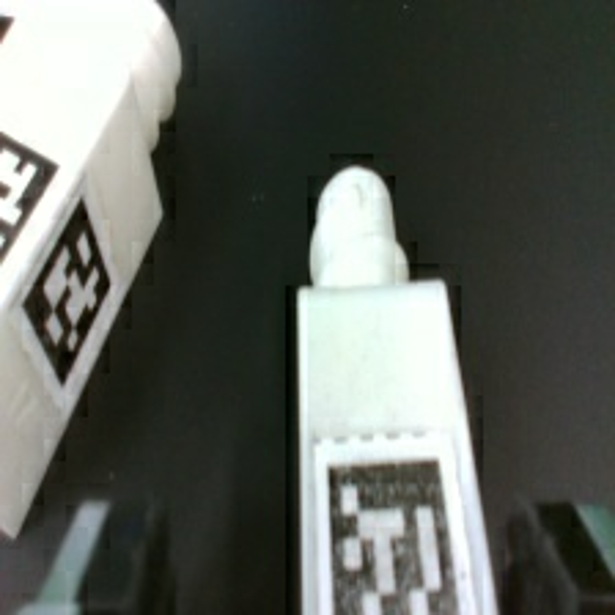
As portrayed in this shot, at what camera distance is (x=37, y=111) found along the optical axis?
105 millimetres

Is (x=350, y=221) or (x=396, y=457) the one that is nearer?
(x=396, y=457)

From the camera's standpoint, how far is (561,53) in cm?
16.3

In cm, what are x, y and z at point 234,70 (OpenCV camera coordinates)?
(-2.8, -4.8, 15.8)

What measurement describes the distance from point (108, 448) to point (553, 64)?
0.164 metres

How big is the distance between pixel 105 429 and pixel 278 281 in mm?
50

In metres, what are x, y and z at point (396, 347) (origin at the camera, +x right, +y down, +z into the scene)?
(0.016, 0.005, 0.083)

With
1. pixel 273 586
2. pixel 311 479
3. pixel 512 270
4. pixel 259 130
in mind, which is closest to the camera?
pixel 311 479

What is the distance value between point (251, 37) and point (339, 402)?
113 millimetres

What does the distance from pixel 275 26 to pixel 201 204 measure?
2.27 inches

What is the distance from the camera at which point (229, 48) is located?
0.534ft

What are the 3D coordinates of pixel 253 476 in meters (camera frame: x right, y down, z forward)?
(-0.014, 0.024, 0.105)

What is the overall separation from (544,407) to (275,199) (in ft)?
0.270

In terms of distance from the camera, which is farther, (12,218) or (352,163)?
(352,163)

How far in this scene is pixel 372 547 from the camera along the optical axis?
7.0cm

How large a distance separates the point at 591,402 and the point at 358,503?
76mm

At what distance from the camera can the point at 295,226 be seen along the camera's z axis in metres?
0.132

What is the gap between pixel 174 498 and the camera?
0.340ft

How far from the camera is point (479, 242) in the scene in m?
0.131

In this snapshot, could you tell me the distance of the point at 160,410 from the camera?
4.38 inches

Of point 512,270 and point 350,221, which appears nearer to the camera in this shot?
point 350,221

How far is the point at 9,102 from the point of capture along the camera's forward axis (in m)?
0.106

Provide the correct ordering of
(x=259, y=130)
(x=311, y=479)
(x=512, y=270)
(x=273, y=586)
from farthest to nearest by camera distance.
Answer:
(x=259, y=130), (x=512, y=270), (x=273, y=586), (x=311, y=479)
